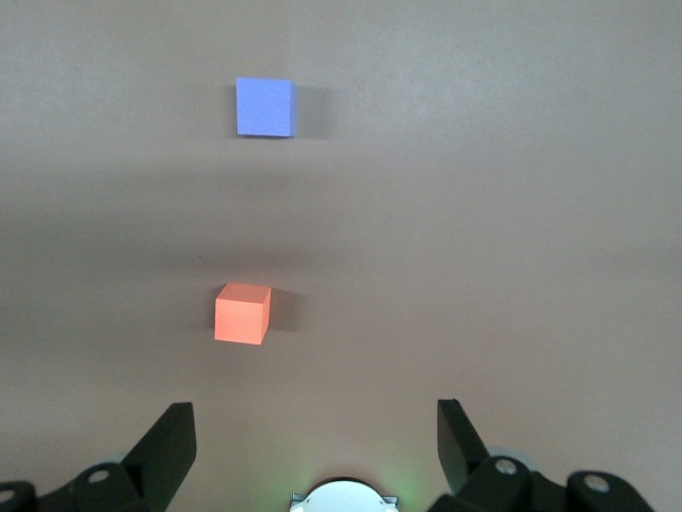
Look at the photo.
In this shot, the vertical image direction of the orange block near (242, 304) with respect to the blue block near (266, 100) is down.
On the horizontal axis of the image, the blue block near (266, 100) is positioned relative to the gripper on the left.
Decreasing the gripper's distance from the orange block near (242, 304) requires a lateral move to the left.
